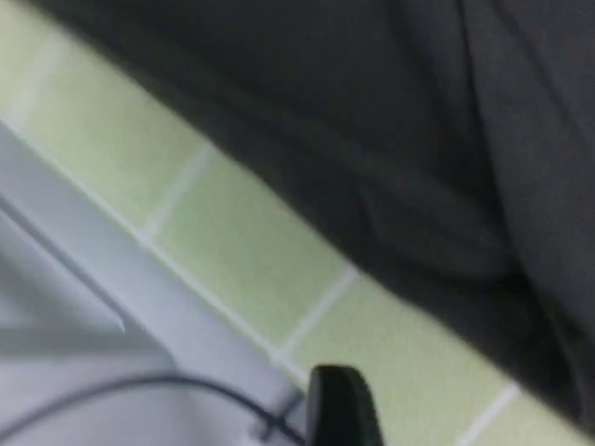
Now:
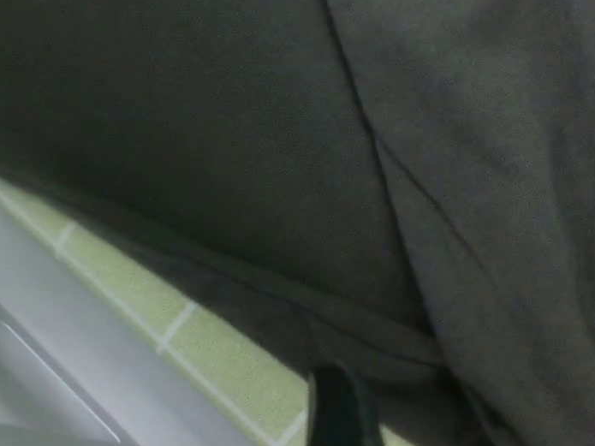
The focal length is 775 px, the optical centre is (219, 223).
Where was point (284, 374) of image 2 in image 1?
[294, 276]
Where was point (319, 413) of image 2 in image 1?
on the gripper
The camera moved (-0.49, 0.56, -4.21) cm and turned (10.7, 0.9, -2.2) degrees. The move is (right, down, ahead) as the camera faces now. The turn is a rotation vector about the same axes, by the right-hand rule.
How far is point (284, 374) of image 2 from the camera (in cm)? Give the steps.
Same point in image 1: (294, 276)
Lens distortion: small
With the camera's turn undone = (294, 276) rotated by (-10.7, -0.9, 2.2) degrees = (279, 428)
Disparity in y = 428 - 374 = 54 px
Pixels from centre = 428 - 223 = 205 px
Depth = (focal length * move down - pixels from centre * move ahead) / disparity = (775 * 0.56 - 205 * (-4.21)) / 54 = (434 - (-863.05)) / 54 = 1297.05 / 54 = 24.0 cm
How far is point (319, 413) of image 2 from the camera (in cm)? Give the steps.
Same point in image 1: it moves with the camera, so can't triangulate
Depth by eye ~ 9.7 cm
